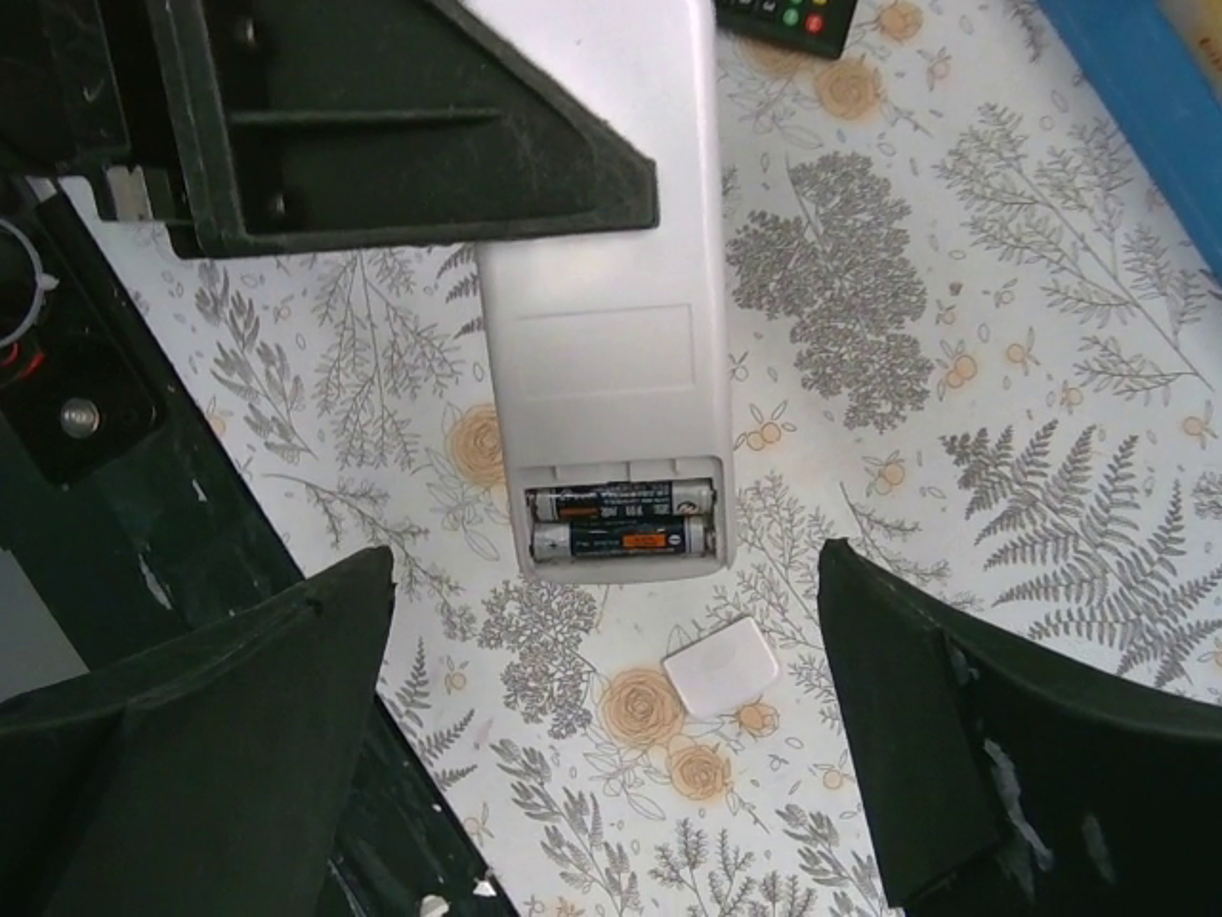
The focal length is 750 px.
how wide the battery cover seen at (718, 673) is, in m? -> 0.048 m
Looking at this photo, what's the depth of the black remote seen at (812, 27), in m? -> 0.333 m
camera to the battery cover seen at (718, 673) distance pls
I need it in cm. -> 35.6 cm
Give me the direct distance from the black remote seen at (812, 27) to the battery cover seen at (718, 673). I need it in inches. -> 11.7 in
